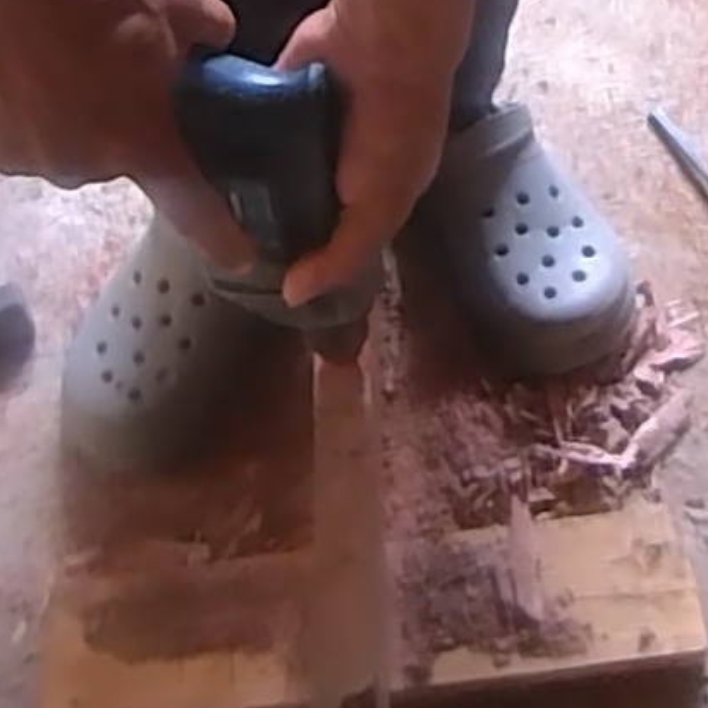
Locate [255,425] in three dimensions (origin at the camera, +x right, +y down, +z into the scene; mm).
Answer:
(-62, 43, 714)

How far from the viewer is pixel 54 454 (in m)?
0.737

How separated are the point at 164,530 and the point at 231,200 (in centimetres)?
31.8

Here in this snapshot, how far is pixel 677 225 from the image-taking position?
77.5 centimetres

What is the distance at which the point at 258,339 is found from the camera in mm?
722

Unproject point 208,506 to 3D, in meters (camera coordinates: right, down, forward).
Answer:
(-0.088, 0.090, 0.698)

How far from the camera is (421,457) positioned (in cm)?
70.1

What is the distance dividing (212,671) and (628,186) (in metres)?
0.440

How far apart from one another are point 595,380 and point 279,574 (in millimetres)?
230

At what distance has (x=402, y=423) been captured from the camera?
0.714m

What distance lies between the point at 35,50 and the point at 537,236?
0.420m

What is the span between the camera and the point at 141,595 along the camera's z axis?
0.662 m

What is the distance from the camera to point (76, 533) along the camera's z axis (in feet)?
2.319

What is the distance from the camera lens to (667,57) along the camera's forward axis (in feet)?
2.799

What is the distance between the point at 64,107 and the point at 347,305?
0.574 ft

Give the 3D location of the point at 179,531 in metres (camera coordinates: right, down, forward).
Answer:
(-0.104, 0.104, 0.690)

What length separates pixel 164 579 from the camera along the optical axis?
0.668 meters
